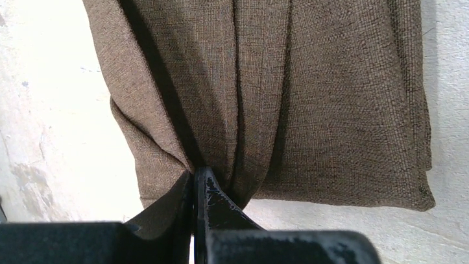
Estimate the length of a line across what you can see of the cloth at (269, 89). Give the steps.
Actual span ≈ 15.7 cm
Edge pixels: (109, 89), (423, 89)
Span in pixels = 423 - 109 = 314 px
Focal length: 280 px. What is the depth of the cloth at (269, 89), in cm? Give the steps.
Distance = focal length · actual span / span in pixels = 280 · 15.7 / 314 = 14.0 cm
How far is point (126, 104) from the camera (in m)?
0.166
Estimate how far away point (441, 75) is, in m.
0.106
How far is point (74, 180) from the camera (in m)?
0.268
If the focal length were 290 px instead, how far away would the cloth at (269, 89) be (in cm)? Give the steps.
Distance = focal length · actual span / span in pixels = 290 · 15.7 / 314 = 14.5 cm
